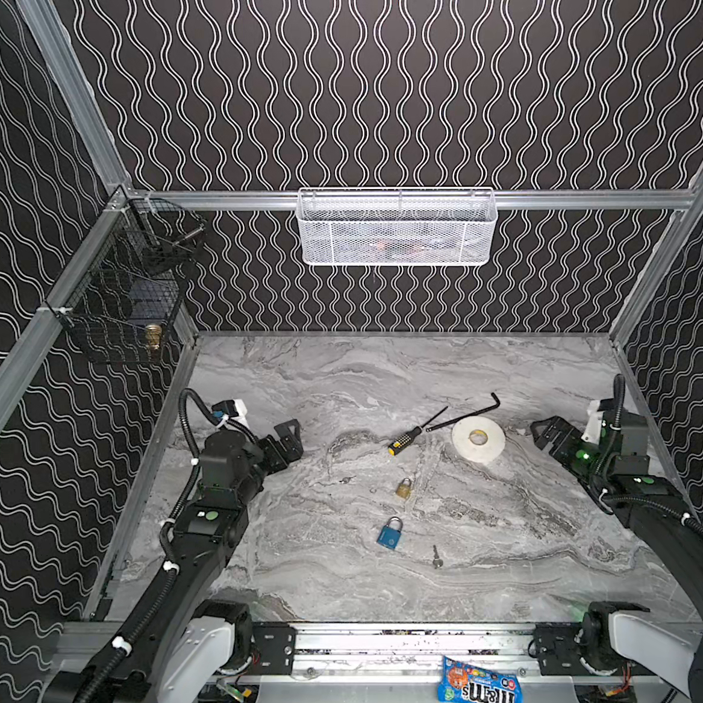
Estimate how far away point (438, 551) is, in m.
0.86
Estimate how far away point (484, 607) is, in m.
0.80
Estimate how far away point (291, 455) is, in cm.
75.4
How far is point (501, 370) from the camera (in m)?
1.15
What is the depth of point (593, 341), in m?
1.21
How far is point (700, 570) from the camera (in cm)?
48.2
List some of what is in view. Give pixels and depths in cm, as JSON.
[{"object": "black hex key", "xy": [493, 396], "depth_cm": 109.6}]
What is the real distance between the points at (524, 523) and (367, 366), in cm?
52.2
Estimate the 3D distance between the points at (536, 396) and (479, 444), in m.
0.21
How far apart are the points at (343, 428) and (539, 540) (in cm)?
47.1
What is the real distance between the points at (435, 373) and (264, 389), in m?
0.43
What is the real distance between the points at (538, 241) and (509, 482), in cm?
56.0
